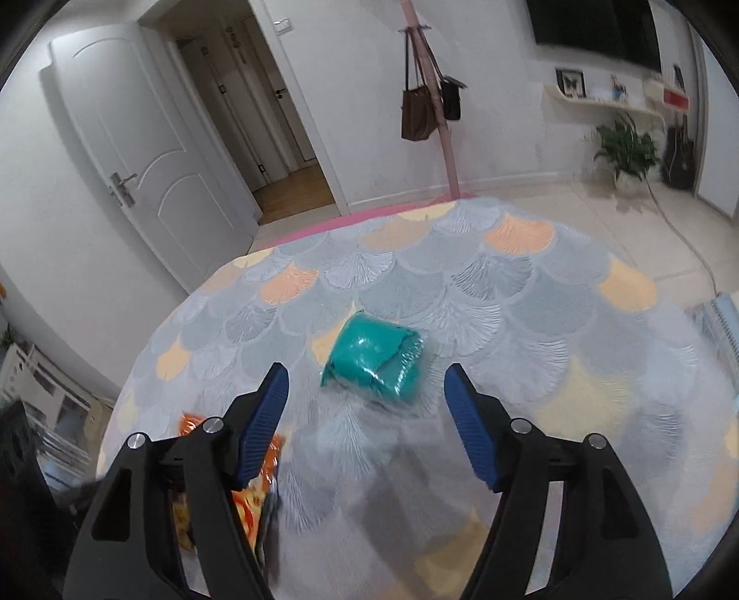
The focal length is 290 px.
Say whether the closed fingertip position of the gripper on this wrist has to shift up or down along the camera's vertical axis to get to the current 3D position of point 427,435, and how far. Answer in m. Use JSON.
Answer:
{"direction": "down", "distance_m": 0.032}

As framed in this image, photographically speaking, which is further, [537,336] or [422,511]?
[537,336]

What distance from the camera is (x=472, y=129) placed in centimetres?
130.8

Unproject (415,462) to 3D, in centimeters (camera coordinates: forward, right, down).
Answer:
(12.2, 2.3, 8.0)

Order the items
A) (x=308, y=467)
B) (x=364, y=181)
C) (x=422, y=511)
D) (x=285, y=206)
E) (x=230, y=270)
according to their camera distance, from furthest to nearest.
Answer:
(x=285, y=206) → (x=364, y=181) → (x=230, y=270) → (x=308, y=467) → (x=422, y=511)

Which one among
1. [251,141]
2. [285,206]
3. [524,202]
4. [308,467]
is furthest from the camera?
[251,141]

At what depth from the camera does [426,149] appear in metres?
1.426

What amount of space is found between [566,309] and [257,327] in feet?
0.744

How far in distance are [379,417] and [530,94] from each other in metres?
1.754

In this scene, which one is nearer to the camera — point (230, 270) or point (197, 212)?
point (230, 270)

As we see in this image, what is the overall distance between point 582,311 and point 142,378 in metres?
0.403

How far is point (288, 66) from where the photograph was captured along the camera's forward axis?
1.091 m

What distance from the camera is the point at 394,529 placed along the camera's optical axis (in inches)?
4.02

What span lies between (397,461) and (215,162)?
2211 millimetres

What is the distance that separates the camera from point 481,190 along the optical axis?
1.563 m

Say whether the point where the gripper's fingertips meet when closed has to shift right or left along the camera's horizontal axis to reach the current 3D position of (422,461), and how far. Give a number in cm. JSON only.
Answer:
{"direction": "right", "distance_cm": 2.5}

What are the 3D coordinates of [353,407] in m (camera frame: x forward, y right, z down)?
(0.153, -0.009, 0.061)

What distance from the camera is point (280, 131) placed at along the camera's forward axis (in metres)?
2.610

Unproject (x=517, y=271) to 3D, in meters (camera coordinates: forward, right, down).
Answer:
(0.172, 0.100, -0.019)

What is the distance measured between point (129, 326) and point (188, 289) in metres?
0.413

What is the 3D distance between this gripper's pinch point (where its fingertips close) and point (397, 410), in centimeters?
3.0

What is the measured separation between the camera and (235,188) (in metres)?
1.946

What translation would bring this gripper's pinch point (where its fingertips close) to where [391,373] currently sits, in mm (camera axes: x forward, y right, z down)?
(6, 10, -1)

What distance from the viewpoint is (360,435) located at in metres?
0.141

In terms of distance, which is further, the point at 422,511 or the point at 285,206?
the point at 285,206

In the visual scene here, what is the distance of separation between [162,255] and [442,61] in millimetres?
1746

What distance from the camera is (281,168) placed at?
286.5 centimetres
